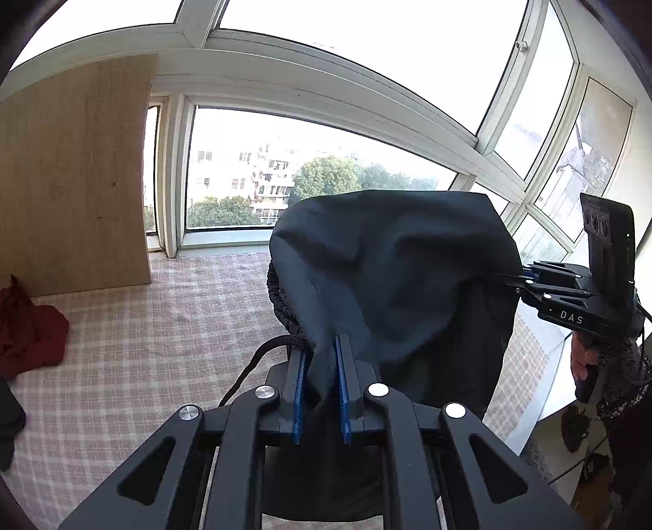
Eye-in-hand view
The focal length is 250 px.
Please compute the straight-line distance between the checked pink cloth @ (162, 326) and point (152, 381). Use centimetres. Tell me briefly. Just about 9.5 centimeters.
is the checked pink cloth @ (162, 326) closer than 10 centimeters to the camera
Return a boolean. False
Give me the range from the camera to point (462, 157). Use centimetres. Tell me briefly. Approximately 61.1 centimeters.
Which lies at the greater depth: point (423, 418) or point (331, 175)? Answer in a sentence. The more distant is point (331, 175).
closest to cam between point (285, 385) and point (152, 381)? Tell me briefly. Looks like point (285, 385).
